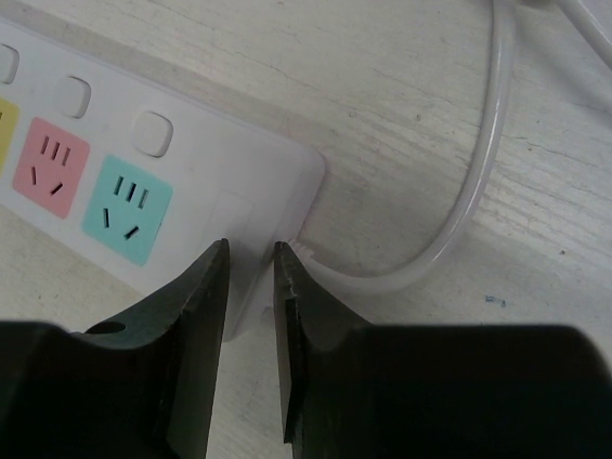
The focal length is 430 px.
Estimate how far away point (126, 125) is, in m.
0.166
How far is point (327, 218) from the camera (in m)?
0.170
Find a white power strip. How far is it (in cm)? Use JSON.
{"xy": [122, 167], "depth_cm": 16.6}
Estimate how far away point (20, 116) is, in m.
0.181
